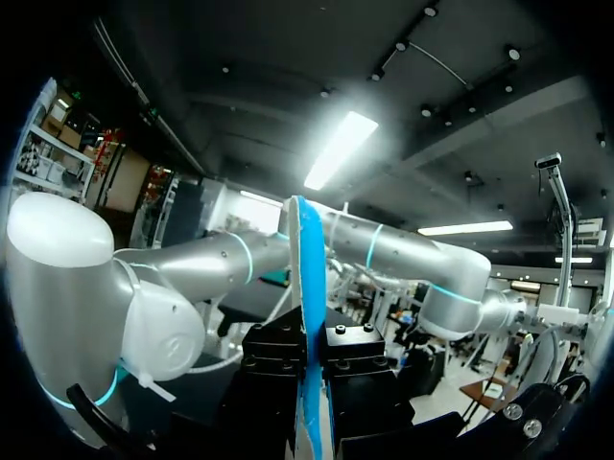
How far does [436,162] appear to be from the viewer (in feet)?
7.716

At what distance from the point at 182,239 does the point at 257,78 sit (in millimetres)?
2144

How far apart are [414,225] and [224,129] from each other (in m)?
4.670

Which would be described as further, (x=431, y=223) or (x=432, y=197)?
(x=431, y=223)

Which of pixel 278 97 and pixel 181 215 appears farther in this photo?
pixel 278 97

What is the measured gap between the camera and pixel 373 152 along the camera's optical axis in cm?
271.2

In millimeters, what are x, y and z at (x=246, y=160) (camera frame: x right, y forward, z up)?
(-1526, 4253, 1723)

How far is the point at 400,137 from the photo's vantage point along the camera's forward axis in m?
2.208

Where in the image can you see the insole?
[307, 287]

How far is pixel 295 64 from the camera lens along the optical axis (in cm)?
164.4

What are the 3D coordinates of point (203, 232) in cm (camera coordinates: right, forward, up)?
(-103.8, 174.1, 3.1)

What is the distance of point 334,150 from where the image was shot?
212.7 cm

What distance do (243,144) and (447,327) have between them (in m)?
4.217

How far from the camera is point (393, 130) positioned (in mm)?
2148

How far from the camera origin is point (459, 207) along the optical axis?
9.303 feet

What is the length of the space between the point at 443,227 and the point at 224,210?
4877 millimetres

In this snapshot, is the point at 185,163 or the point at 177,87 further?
the point at 185,163

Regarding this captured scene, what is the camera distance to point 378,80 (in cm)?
153.5
